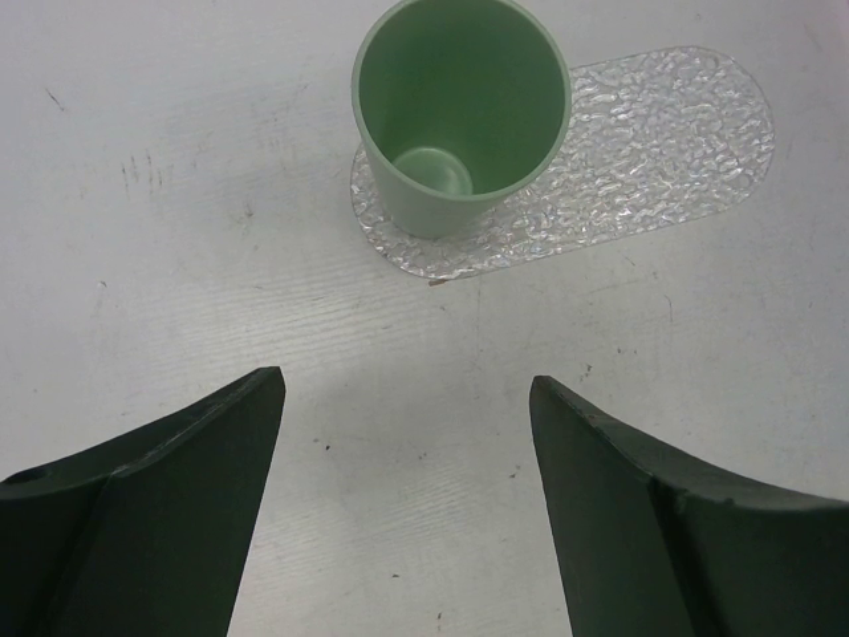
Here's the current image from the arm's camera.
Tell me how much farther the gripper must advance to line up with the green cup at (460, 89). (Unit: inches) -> Approx. 7.1 in.
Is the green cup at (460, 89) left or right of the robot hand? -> Confirmed: right.
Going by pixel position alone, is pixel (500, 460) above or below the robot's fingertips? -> Pixel (500, 460) appears below the robot's fingertips in the photo.
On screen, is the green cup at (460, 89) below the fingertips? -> No.
